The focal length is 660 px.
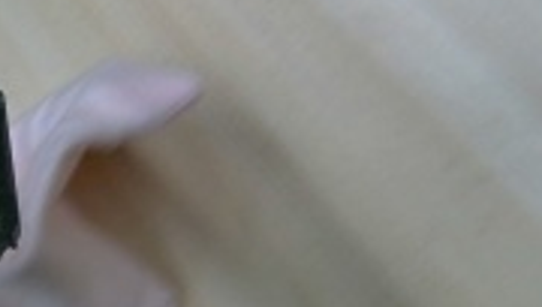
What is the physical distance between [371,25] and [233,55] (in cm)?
4.2

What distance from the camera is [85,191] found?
18.9 centimetres

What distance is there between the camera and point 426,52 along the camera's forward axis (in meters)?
0.185

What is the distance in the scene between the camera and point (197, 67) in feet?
0.637

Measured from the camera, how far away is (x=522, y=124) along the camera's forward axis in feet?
0.577

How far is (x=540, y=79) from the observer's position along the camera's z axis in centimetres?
17.8

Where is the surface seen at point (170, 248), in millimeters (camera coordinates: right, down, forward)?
(-27, 25, 181)

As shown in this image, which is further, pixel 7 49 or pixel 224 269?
pixel 7 49

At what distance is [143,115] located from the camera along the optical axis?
0.592ft

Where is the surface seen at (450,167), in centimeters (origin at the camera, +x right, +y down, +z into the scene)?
(4.8, 0.3, 17.6)

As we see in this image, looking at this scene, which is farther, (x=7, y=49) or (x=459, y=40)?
(x=7, y=49)

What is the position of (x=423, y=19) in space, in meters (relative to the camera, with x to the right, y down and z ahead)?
(0.044, -0.039, 0.188)

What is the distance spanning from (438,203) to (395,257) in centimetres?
1.8

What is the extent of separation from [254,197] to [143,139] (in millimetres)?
37

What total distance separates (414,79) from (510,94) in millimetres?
26

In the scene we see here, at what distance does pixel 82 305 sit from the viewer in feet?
0.584

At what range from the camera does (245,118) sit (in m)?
0.188

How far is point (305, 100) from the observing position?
0.612ft

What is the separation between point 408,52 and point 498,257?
0.060m
